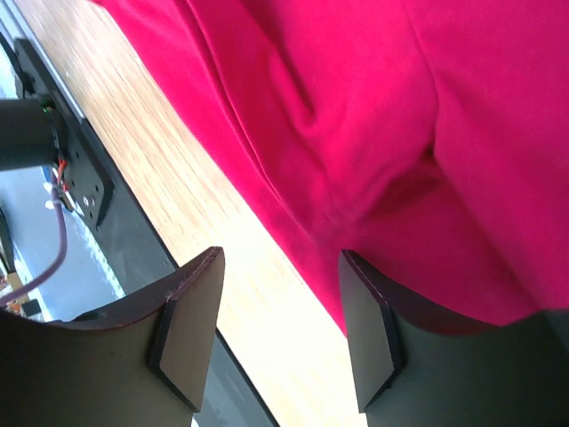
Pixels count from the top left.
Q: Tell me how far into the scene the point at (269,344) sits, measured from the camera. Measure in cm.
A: around 21.2 centimetres
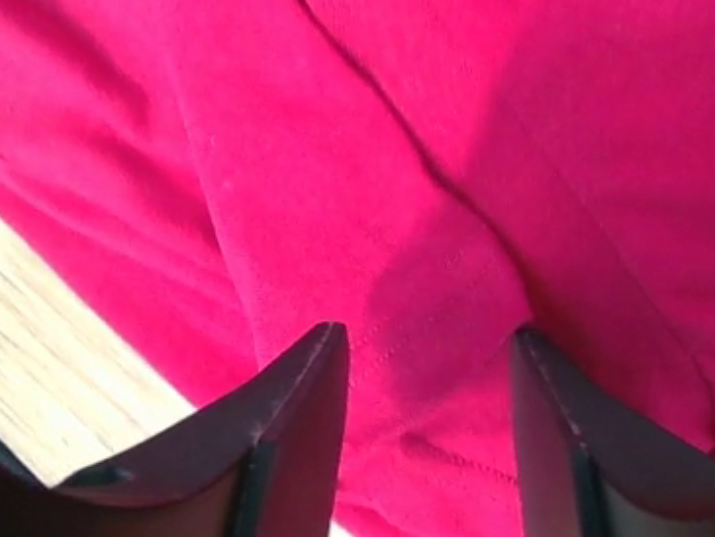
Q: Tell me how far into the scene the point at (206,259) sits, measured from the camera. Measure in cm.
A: around 19.2 centimetres
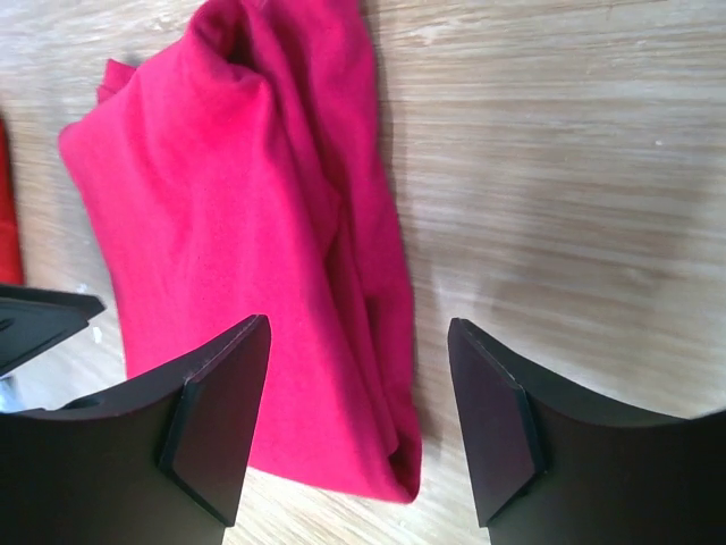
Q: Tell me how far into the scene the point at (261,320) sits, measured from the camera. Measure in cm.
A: around 13.7 centimetres
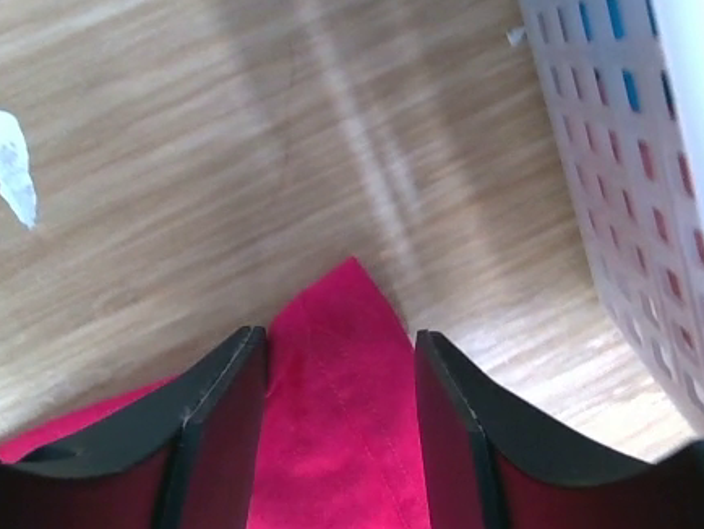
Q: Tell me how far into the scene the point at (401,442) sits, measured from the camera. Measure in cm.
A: around 16.3 centimetres
